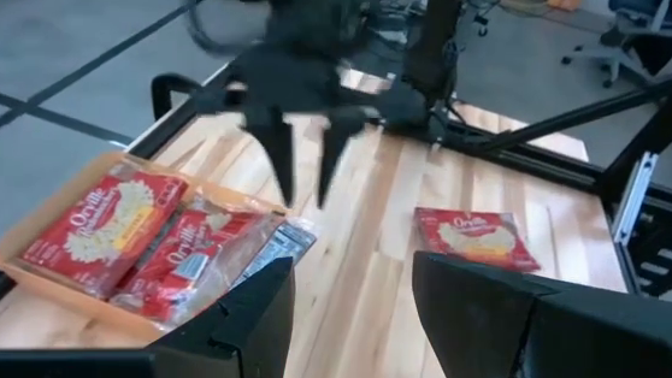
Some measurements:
> Can the camera see the basket right now? Answer yes or no.
Yes.
